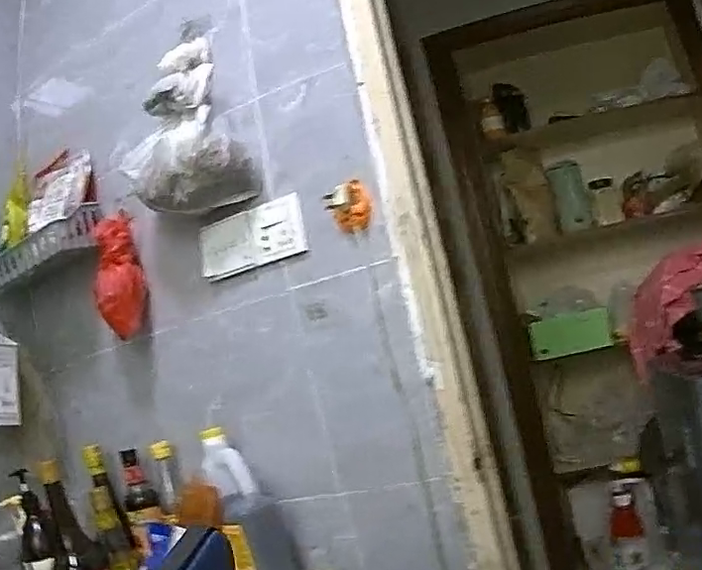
> The spot at pixel <649, 113> — depth (centimeters)?
188 cm
> The spot at pixel <271, 110> — depth (centimeters)?
89 cm
> The spot at pixel <471, 90> — depth (centimeters)?
214 cm
> The spot at pixel <519, 109> — depth (centimeters)?
202 cm
> The spot at pixel <590, 39> — depth (centimeters)?
198 cm
> The spot at pixel <650, 128> — depth (centimeters)?
191 cm
> what is distance of the spot at pixel <38, 211> to the camera
[centimeters]
95 cm
